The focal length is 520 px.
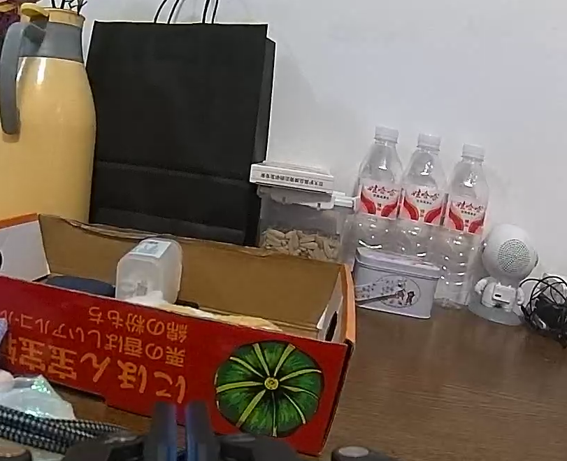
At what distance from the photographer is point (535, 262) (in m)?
0.677

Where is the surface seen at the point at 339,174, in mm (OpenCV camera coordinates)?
(82, -81, 748)

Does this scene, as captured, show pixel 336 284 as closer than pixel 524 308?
Yes

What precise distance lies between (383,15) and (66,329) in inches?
25.07

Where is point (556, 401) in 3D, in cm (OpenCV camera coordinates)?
(26.2, 14.6, 41.9)

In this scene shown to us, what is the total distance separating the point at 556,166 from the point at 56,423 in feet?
2.490

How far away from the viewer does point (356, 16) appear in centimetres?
71.6

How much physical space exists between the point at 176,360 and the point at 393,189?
486 mm

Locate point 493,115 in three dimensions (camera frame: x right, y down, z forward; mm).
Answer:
(314, -173, 714)

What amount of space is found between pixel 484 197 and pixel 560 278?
0.155 m

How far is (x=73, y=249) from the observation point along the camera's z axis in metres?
0.510

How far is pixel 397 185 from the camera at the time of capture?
70.7 cm

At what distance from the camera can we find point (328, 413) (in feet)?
0.886

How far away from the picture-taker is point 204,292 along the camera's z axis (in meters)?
0.501

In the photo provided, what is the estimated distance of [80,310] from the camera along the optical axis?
0.276 meters

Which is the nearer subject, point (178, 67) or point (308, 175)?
point (308, 175)

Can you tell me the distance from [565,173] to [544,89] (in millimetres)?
127

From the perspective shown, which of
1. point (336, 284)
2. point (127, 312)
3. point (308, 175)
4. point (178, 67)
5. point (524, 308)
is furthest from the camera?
point (524, 308)

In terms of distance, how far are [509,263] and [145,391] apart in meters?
0.552

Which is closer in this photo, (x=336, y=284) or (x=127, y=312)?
(x=127, y=312)

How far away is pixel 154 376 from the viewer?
0.278m

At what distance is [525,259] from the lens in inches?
26.08

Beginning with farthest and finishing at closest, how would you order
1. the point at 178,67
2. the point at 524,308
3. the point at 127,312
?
the point at 524,308 > the point at 178,67 > the point at 127,312
